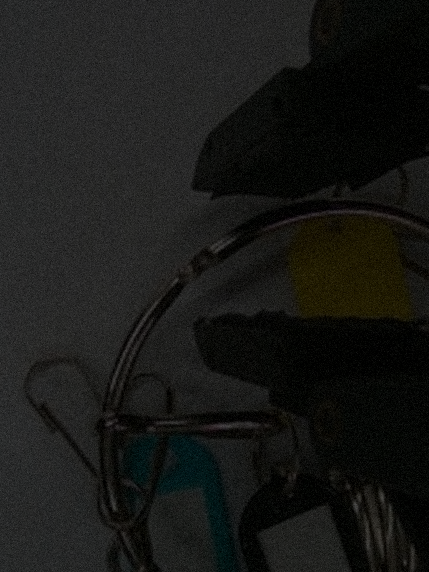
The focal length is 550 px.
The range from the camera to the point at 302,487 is 10.2cm.
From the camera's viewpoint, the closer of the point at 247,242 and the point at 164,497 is the point at 247,242.
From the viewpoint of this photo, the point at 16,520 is 11.7cm away.
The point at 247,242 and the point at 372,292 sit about 3.7cm from each other.
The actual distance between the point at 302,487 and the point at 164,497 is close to 3.1cm.
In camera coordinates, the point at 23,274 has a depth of 11.8cm.
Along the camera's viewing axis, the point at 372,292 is 11.1cm out.
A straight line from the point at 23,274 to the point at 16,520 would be 5.4cm long.
